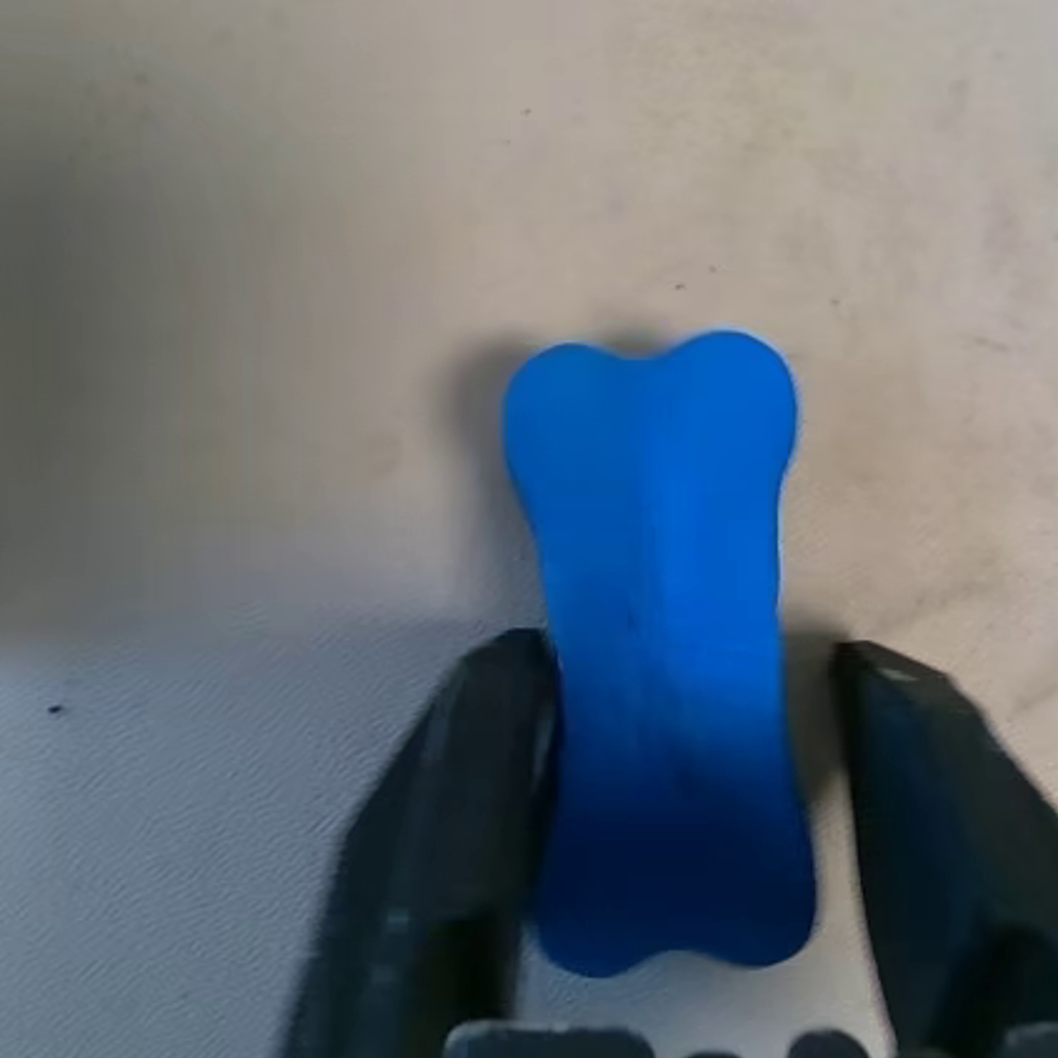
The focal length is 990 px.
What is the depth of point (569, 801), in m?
0.107
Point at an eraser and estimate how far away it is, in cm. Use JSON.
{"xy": [664, 706], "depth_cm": 10.7}
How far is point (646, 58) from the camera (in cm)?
12.7
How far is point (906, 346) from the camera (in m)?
0.129
